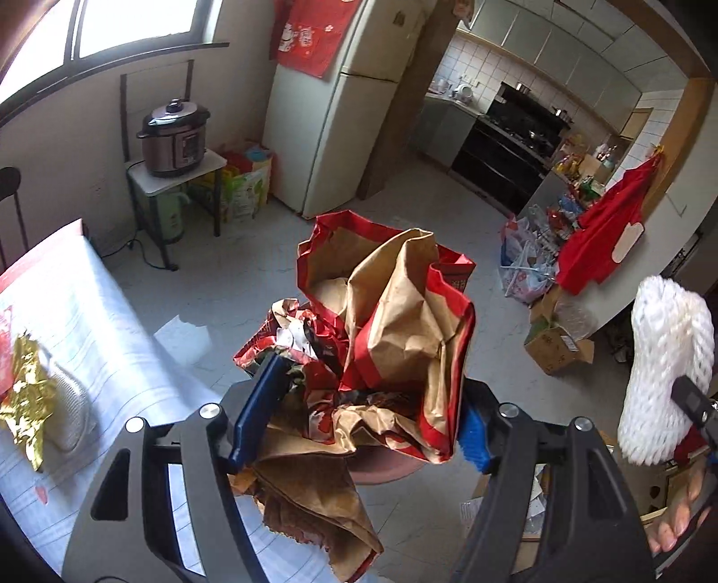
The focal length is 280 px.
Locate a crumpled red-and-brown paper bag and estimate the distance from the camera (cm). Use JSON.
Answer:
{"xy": [391, 323], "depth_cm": 9.1}

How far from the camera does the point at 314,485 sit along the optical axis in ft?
0.27

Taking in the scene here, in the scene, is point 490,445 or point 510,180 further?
point 510,180

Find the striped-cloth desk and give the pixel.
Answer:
(112, 323)

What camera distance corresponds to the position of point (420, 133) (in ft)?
8.00

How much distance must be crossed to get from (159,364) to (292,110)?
134.0 centimetres

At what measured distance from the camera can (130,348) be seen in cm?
20.1

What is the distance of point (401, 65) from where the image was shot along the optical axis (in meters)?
1.08

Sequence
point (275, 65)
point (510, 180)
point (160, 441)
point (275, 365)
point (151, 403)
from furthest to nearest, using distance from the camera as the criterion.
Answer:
1. point (510, 180)
2. point (275, 65)
3. point (151, 403)
4. point (275, 365)
5. point (160, 441)

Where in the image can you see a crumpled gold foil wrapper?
[27, 395]

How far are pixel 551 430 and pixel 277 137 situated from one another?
1585mm

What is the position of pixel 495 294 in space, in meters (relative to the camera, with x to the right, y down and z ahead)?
(0.905, 0.046, 1.689)

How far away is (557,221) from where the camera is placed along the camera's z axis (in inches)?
74.42

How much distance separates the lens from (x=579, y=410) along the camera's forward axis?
1298mm

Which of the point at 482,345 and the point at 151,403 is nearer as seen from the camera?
the point at 151,403

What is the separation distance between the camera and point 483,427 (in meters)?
0.07

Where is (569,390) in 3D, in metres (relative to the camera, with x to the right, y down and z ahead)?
(1.415, 0.696, 1.374)

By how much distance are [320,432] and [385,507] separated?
97.8 cm

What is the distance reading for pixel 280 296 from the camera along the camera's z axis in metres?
1.18

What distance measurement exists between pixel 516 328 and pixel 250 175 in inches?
70.50
